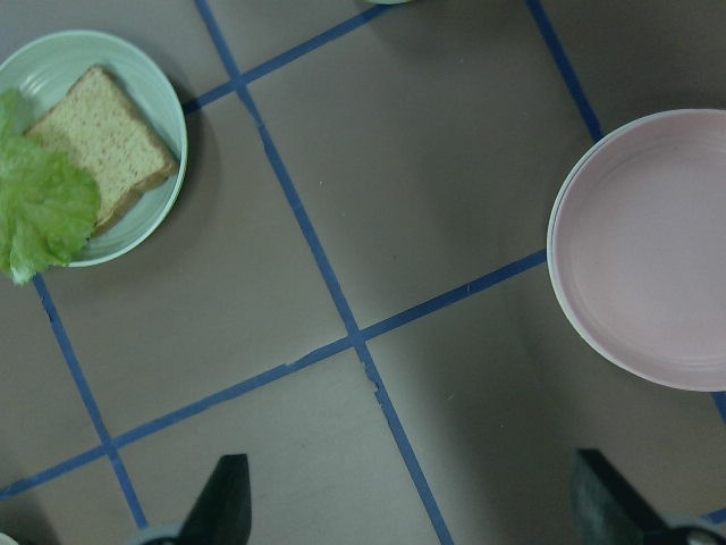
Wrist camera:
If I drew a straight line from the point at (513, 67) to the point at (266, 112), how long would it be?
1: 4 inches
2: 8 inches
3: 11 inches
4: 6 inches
2
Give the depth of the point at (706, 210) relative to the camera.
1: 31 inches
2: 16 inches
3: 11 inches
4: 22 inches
2
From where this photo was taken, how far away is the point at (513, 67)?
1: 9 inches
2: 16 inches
2
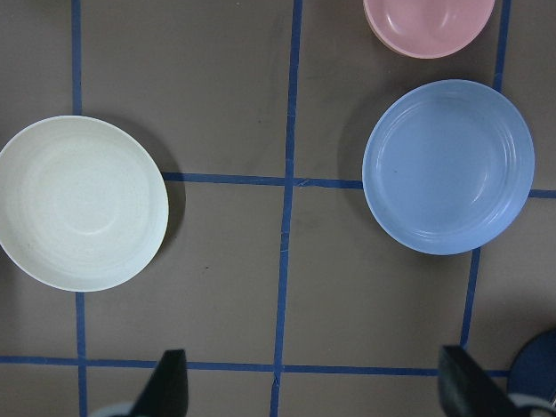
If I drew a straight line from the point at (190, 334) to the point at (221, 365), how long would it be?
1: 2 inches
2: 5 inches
1
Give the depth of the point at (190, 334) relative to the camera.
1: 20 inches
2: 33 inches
1
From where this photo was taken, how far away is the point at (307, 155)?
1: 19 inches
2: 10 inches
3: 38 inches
1
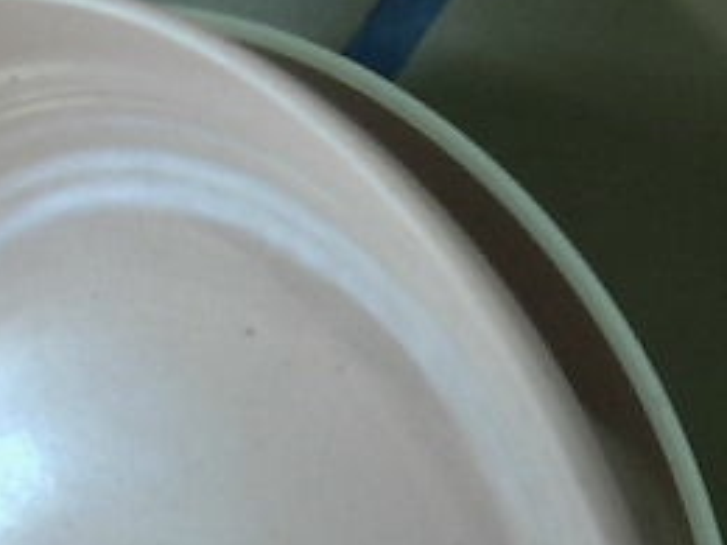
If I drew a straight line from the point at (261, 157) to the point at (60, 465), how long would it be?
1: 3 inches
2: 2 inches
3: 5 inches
1
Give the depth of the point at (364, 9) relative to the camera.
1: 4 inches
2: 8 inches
2
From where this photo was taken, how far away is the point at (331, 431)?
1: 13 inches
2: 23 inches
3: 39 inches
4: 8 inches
4
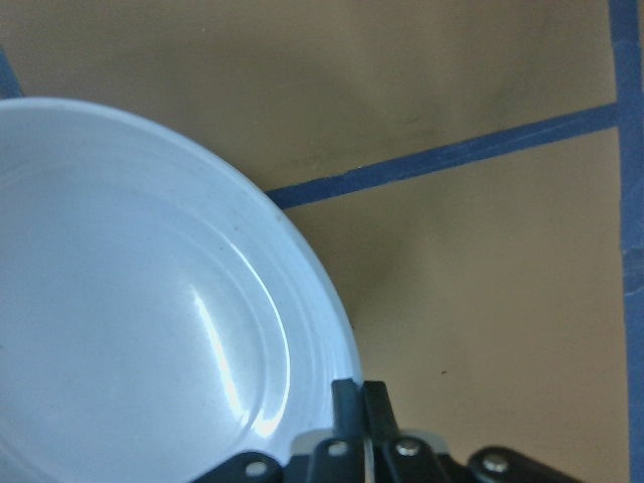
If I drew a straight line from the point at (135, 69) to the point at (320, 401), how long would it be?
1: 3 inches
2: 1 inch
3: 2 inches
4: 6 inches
4
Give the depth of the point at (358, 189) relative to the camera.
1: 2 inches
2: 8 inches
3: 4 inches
2
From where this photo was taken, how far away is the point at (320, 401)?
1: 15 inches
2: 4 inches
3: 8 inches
3
